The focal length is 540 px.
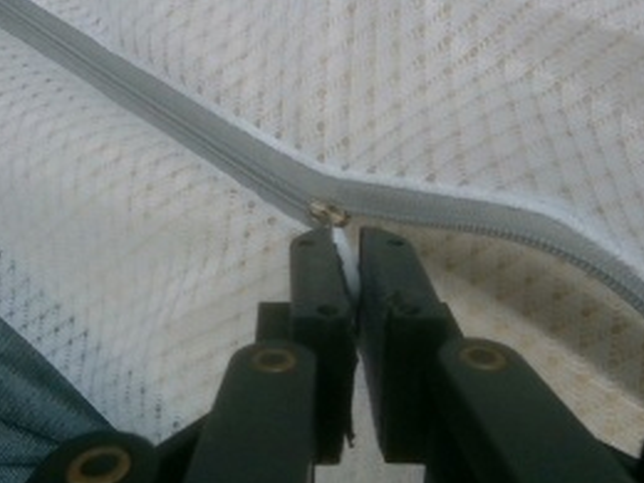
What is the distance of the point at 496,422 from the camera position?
5.9cm

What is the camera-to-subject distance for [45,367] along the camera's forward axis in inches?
9.25

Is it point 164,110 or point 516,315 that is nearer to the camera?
point 516,315

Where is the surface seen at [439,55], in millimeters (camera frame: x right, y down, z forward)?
(34, -53, 156)

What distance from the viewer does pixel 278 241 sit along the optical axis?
0.510 feet

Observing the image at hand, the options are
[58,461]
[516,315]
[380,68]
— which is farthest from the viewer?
[380,68]

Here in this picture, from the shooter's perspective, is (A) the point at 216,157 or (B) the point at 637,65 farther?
(A) the point at 216,157

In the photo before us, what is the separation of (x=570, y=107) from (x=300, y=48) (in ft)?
0.258

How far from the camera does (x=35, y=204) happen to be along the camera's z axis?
18.0cm

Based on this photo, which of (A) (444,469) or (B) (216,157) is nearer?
(A) (444,469)

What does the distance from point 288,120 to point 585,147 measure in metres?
0.082

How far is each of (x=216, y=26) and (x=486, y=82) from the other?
0.283 ft

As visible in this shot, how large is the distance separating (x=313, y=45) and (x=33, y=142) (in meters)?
0.102

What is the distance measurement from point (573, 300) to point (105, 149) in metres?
0.147

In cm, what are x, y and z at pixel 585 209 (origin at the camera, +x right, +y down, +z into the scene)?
(6.7, -0.8, 14.0)

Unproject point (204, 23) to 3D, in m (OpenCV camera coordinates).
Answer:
(-0.038, -0.071, 0.173)

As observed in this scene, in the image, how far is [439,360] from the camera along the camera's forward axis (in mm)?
70

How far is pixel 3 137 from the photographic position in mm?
183

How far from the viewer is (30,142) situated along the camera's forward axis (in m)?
0.181

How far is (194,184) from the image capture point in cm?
16.9

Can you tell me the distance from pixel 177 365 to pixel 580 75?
139 millimetres

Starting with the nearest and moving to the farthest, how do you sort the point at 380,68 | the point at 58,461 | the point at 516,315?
the point at 58,461 < the point at 516,315 < the point at 380,68

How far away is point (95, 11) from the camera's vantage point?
187 mm
